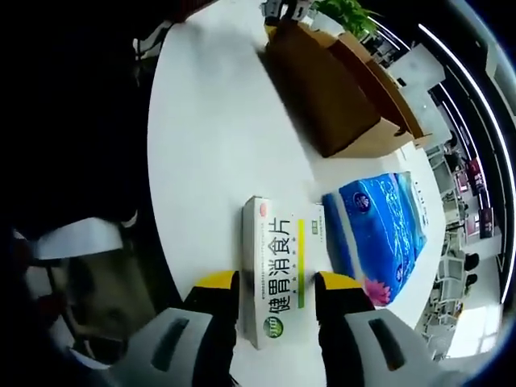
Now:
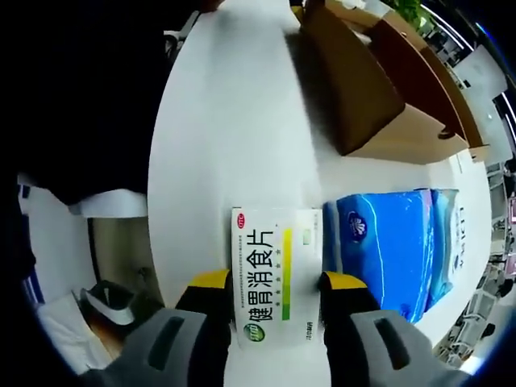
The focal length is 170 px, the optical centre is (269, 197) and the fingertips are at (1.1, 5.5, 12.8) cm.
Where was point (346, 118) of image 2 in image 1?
[326, 127]
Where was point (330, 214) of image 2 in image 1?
[332, 203]
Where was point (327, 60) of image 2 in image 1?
[303, 78]
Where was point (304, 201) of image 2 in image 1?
[308, 197]
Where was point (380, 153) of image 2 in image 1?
[351, 153]
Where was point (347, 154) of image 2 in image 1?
[330, 156]
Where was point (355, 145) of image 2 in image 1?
[337, 148]
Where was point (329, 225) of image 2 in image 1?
[331, 214]
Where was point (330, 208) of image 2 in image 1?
[332, 198]
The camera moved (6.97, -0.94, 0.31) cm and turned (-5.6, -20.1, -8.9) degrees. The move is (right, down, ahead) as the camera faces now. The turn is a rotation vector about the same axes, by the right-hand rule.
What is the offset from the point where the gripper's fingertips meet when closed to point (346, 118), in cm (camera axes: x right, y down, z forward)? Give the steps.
In image 1: (326, 127)
Lens distortion: large, but it has little effect on this depth
With the camera's turn undone = (326, 127) rotated by (5.6, 20.1, 8.9) degrees = (427, 105)
Shift in x = 427 - 346 = 81 px
Pixels from centre = 427 - 269 = 158 px
Depth = (focal length × move right - pixels from centre × move ahead) / shift = (170 × 6.97 - 158 × 0.31) / 81 = (1184.9 - 48.98) / 81 = 1135.92 / 81 = 14.0 cm
Right of the camera ≈ 7.4 cm
Down from the camera ≈ -7.7 cm
Offset = (right, down, depth) - fingertips = (7.4, -7.7, 14.0) - (1.1, 5.5, 12.8) = (6.3, -13.2, 1.2) cm
Between the fingers? no
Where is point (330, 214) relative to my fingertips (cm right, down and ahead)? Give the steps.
In image 1: (332, 203)
Lens distortion: small
With the camera's turn undone = (332, 203) rotated by (5.6, 20.1, 8.9) degrees = (413, 203)
Shift in x = 413 - 330 = 83 px
Pixels from centre = 413 - 269 = 144 px
Depth = (focal length × move right - pixels from centre × move ahead) / shift = (170 × 6.97 - 144 × 0.31) / 83 = (1184.9 - 44.64) / 83 = 1140.26 / 83 = 13.7 cm
Right of the camera ≈ 5.2 cm
Down from the camera ≈ 1.4 cm
Offset = (right, down, depth) - fingertips = (5.2, 1.4, 13.7) - (1.1, 5.5, 12.8) = (4.1, -4.1, 0.9) cm
Between the fingers? no
